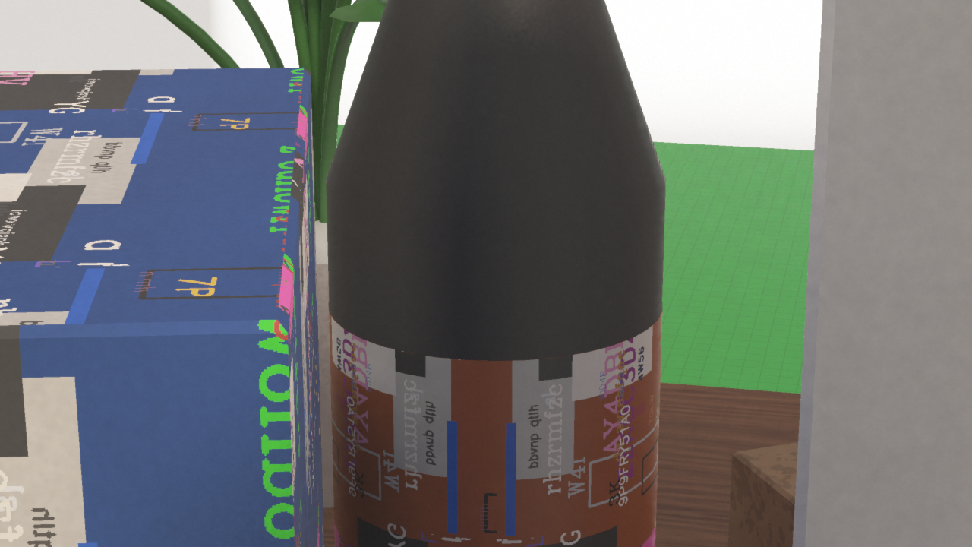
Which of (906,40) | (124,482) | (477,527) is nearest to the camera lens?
(124,482)

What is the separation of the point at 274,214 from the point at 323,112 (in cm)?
35.5

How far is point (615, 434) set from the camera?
338 millimetres

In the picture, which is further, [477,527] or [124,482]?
[477,527]

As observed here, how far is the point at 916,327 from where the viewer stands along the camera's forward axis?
221mm

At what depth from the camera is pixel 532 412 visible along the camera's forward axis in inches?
12.91

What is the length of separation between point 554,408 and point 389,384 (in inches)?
1.12

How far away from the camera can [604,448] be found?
1.104ft

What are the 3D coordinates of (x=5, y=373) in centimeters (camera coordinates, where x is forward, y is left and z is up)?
(14.9, 3.6, -0.8)

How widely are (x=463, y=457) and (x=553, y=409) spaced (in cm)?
1.7

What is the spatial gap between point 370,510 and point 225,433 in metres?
0.194

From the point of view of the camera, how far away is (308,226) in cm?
21.3

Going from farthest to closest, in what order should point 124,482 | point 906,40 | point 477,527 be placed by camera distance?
point 477,527, point 906,40, point 124,482

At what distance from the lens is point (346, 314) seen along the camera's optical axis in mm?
338

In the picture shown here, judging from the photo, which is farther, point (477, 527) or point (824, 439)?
point (477, 527)

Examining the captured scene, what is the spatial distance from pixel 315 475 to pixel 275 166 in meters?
0.044

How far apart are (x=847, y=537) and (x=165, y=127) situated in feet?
0.300

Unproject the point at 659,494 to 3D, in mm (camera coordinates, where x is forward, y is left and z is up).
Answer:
(549, -49, -62)

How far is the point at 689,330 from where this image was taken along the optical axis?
11.358ft

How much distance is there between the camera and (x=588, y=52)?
32.4 centimetres

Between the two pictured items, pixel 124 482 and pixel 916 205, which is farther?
pixel 916 205

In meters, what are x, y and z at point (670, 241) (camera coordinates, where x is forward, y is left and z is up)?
(3.964, -0.374, 0.065)

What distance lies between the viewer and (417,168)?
321mm
